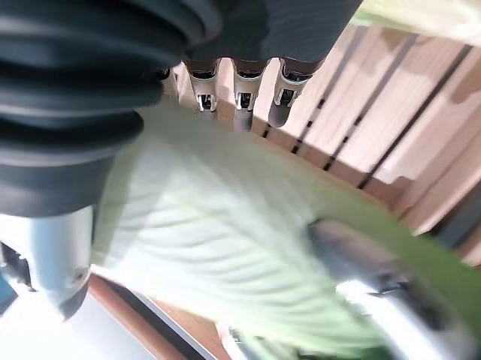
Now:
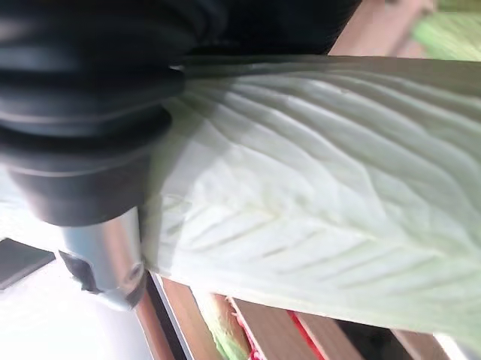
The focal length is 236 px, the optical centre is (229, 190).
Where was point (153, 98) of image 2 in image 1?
on the gripper
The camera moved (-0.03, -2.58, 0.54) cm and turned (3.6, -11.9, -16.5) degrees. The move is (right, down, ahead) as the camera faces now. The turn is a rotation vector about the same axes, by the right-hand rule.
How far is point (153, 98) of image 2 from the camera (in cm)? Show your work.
In image 1: it moves with the camera, so can't triangulate
Depth by eye: about 5.4 cm
